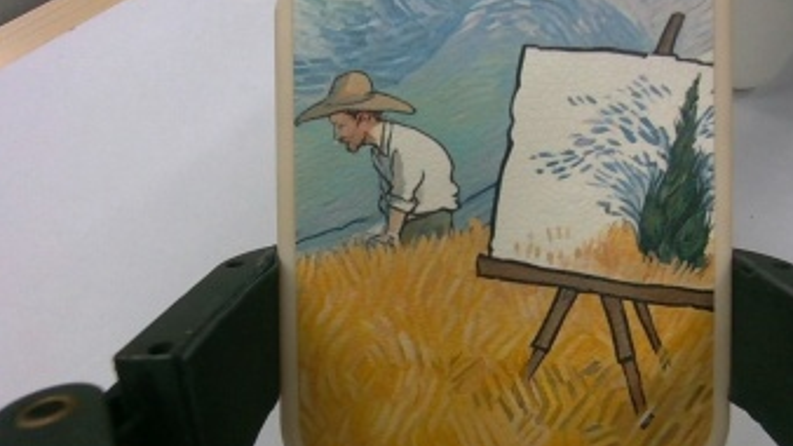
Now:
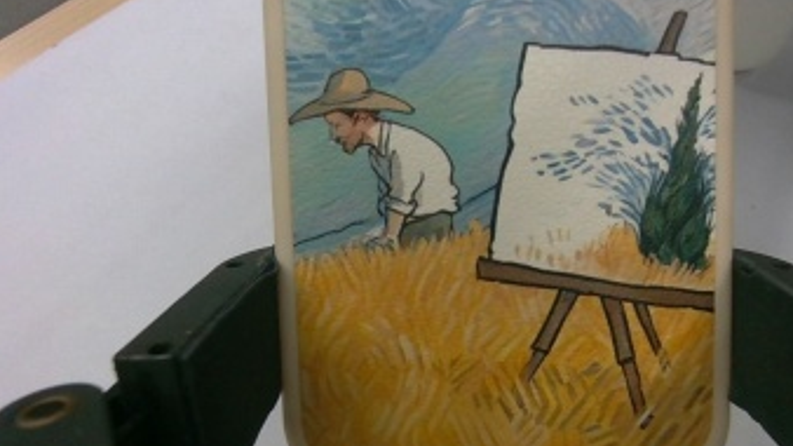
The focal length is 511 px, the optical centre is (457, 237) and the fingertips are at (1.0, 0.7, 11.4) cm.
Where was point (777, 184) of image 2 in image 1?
[775, 197]
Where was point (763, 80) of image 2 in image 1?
[762, 100]
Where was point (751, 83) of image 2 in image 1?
[751, 101]
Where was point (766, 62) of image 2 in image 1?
[766, 81]
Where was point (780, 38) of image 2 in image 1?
[782, 60]
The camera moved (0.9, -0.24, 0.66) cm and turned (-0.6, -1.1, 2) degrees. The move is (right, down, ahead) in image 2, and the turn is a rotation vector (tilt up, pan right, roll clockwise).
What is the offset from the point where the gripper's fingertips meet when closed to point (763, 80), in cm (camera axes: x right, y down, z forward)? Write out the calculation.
In image 1: (762, 100)
Lens distortion: small
With the camera's turn undone = (762, 100) rotated by (0.6, 1.1, -2) degrees = (771, 82)
Disparity in x = 771 - 763 = 8 px, too small to triangulate
Depth by eye: about 24.6 cm
Right of the camera: about 14.9 cm
Down from the camera: about -7.6 cm
From the fingertips = (right, down, depth) - fingertips = (14.9, -7.6, 24.6) - (1.0, 0.7, 11.4) = (13.9, -8.3, 13.2) cm
Between the fingers? no
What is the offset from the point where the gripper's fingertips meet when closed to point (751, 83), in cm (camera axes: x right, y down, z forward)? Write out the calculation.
In image 1: (751, 101)
Lens distortion: small
With the camera's turn undone = (751, 101) rotated by (0.6, 1.1, -2) degrees = (760, 83)
Disparity in x = 760 - 751 = 9 px, too small to triangulate
Depth by eye: about 24.6 cm
Right of the camera: about 14.3 cm
Down from the camera: about -7.5 cm
From the fingertips = (right, down, depth) - fingertips = (14.3, -7.5, 24.6) - (1.0, 0.7, 11.4) = (13.3, -8.2, 13.2) cm
Between the fingers? no
